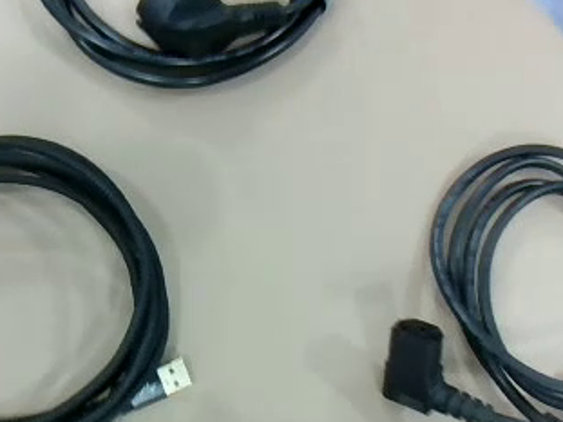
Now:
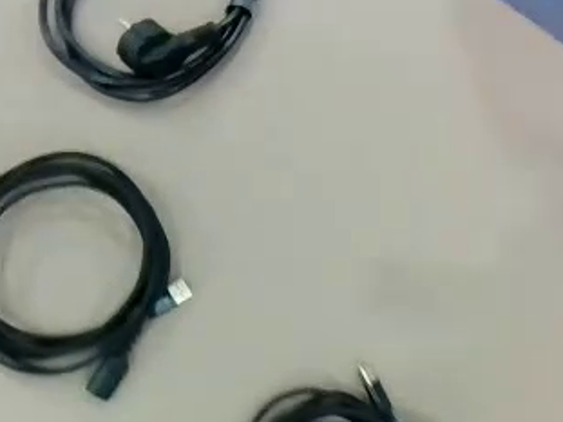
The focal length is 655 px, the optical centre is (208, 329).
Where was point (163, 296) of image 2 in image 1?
[150, 381]
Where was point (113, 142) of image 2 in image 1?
[103, 136]
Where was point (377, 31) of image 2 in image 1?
[471, 69]
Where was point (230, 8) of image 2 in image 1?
out of view
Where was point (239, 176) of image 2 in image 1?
[282, 220]
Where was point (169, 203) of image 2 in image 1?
[174, 241]
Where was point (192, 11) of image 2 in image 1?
out of view
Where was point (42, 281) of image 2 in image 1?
out of view
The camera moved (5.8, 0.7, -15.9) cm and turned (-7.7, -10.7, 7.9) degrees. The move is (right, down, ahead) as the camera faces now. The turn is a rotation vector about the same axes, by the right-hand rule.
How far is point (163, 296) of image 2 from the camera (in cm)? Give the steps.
Match in image 1: (150, 381)
Lens distortion: small
Corrected for the turn = (150, 381) rotated by (7.7, 10.7, -7.9) degrees = (274, 292)
Parallax in x = 274 − 163 = 111 px
Pixels from centre = 274 − 208 = 66 px
Depth = (focal length × move right − pixels from centre × move ahead) ÷ parallax = (655 × 5.8 − 66 × (-15.9)) ÷ 111 = (3799 − (-1049.4)) ÷ 111 = 4848.4 ÷ 111 = 43.7 cm
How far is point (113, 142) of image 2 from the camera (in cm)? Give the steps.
Match in image 1: (103, 136)
Lens distortion: too large to triangulate
Depth by eye ≈ 44.3 cm
